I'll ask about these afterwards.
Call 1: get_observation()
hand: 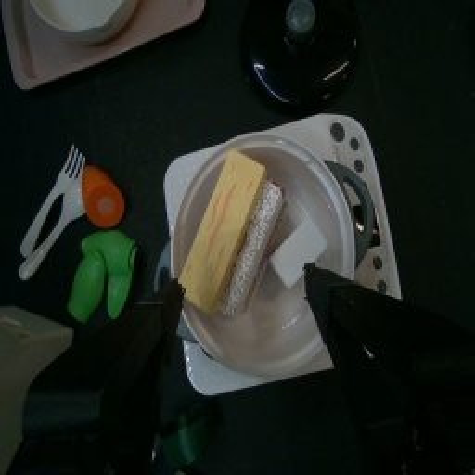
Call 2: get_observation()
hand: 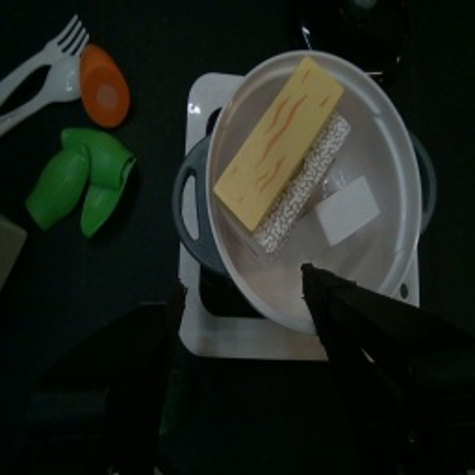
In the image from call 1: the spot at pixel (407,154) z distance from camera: 302 mm.
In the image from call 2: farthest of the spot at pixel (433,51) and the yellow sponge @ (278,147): The spot at pixel (433,51).
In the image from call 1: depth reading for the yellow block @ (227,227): 207 mm.
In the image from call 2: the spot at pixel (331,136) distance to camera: 185 mm.
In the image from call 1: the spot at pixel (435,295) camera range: 288 mm.
